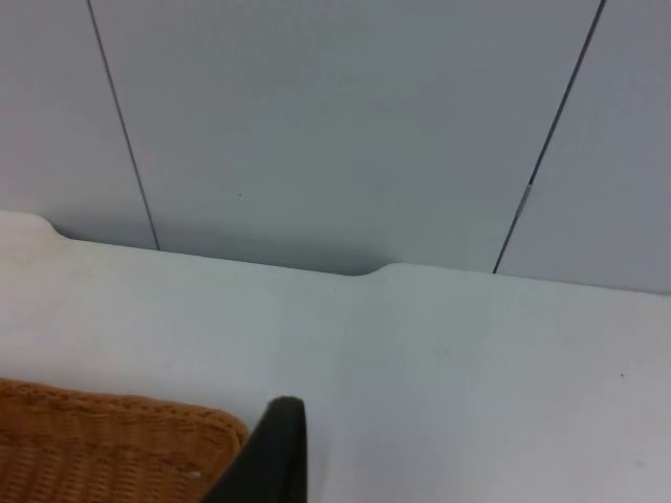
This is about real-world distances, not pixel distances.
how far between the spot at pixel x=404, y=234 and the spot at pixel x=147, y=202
About 294 mm apart.
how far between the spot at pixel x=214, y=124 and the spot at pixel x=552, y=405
About 434 mm apart.
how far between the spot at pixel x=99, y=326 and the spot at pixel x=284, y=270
About 209 mm apart.
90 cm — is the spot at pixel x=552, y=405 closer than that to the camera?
Yes.
